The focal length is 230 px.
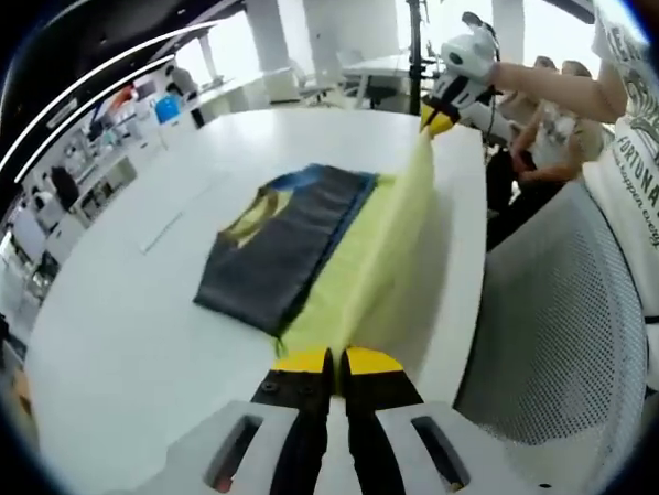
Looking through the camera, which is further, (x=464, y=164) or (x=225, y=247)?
(x=464, y=164)

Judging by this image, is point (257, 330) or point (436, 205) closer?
point (257, 330)

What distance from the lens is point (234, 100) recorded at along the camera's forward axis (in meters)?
2.496

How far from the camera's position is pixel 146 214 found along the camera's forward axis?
0.495 metres

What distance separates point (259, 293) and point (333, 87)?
3458 mm

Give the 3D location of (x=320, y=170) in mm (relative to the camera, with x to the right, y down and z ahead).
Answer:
(-19, -152, 446)

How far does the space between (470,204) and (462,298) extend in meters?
0.184

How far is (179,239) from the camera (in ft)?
1.286

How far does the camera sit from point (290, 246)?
1.076 feet

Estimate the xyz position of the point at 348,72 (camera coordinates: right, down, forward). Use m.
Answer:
(0.176, -1.690, 1.793)

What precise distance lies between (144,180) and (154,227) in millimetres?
452

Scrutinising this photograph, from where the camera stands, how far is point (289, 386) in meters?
0.075

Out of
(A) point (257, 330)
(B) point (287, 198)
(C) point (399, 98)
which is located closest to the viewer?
(A) point (257, 330)

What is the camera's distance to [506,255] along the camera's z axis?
9.89 inches

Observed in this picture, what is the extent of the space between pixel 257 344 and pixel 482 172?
506 millimetres

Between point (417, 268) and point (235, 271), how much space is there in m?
0.245

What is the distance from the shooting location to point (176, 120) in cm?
176.2

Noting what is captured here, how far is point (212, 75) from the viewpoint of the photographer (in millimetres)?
3695

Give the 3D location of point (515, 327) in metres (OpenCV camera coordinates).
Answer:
(0.200, 0.087, 0.183)

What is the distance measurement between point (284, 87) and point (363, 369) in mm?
3734

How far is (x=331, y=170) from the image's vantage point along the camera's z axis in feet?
1.447

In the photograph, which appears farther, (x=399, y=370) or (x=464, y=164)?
(x=464, y=164)

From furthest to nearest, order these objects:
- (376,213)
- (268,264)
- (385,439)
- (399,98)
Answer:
(399,98), (376,213), (268,264), (385,439)
